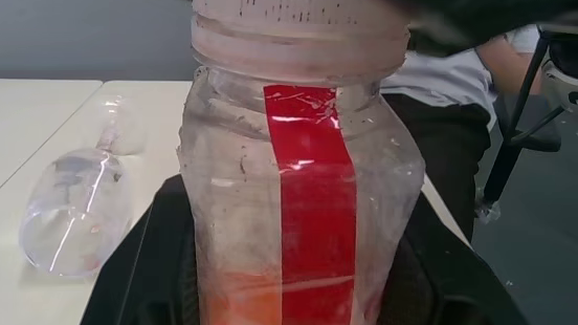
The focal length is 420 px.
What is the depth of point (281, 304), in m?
0.066
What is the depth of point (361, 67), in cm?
6.2
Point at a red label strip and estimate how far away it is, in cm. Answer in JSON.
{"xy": [318, 189], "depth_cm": 5.9}
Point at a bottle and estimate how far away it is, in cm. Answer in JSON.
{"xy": [302, 170], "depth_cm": 5.9}
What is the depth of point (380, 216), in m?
0.062
